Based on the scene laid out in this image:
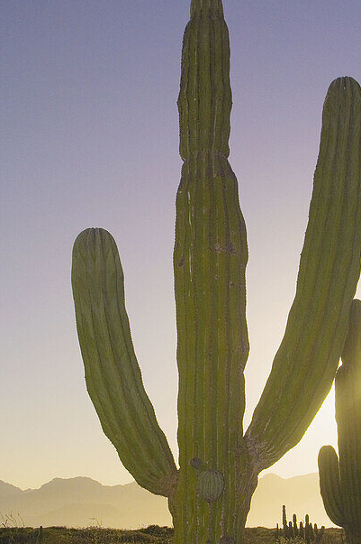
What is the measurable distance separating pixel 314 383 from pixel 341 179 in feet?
5.60

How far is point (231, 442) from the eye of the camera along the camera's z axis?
4932 mm

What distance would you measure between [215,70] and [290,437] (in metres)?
3.02

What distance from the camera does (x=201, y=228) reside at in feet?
17.0

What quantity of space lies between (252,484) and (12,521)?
10.2 m

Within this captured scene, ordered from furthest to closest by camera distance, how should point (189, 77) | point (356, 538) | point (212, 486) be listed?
point (356, 538) > point (189, 77) > point (212, 486)

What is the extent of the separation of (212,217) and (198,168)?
0.45 metres

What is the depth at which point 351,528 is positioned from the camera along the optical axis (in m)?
8.30

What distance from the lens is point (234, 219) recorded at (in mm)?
5270

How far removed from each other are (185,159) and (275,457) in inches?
98.4

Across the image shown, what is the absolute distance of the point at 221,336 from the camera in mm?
5034

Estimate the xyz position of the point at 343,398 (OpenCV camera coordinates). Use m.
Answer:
(2.14, 1.65, 8.57)

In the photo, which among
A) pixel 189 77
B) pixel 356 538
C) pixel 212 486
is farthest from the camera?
pixel 356 538

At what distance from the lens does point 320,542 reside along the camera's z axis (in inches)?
753

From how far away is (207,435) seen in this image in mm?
4894

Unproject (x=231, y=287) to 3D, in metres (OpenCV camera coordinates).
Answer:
(0.40, 0.12, 5.14)

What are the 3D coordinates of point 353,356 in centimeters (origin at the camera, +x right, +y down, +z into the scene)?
(228, 111, 865)

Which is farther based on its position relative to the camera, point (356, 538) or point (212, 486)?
point (356, 538)

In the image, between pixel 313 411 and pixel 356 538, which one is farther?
pixel 356 538

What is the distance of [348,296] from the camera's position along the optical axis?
17.7ft

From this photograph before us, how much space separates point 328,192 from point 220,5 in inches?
73.8

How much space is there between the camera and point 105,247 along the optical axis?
5.60 metres

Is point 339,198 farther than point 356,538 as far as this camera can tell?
No
